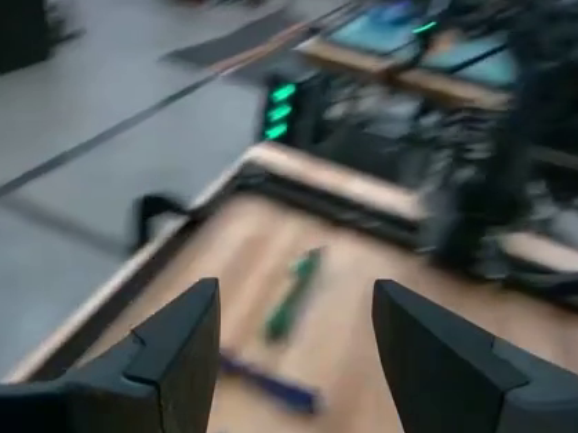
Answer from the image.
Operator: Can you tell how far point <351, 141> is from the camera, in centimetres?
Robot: 236.8
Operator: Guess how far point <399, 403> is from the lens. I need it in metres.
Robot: 0.092
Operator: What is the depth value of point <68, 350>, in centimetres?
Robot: 42.7
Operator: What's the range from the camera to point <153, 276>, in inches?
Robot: 21.1
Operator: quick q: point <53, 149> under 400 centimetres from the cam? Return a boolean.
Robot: true
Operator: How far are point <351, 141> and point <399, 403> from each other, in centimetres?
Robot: 233.6
